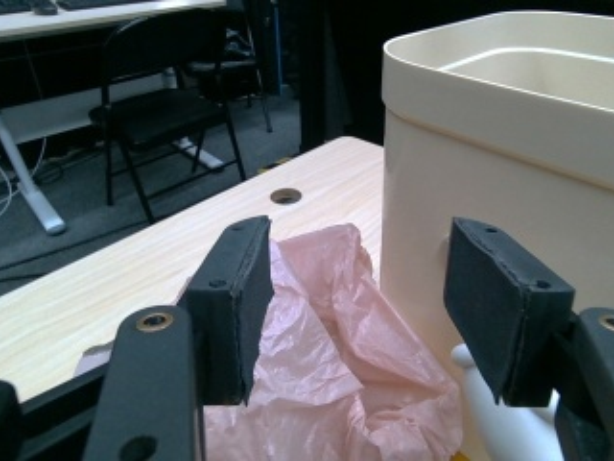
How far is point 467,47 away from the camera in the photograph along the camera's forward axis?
241 millimetres

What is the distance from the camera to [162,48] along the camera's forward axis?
1.316 m

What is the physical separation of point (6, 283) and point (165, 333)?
5.654ft

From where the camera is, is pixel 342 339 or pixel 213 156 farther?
pixel 213 156

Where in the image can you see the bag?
(340, 337)

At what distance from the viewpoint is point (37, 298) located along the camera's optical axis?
49.1cm

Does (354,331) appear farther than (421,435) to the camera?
Yes

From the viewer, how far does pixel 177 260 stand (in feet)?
1.769

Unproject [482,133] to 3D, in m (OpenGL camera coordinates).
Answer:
(0.063, 0.035, -0.147)

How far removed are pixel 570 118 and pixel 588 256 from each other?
50 mm

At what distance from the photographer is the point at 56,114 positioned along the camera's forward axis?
6.068 ft

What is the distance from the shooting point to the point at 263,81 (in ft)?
8.636

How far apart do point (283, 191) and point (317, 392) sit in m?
0.509

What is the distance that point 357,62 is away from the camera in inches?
65.32

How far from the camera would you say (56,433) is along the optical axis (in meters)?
0.067

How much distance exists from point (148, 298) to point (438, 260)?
0.385 metres

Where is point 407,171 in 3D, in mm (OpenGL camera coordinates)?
(45, 26, -185)

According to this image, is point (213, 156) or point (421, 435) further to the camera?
point (213, 156)
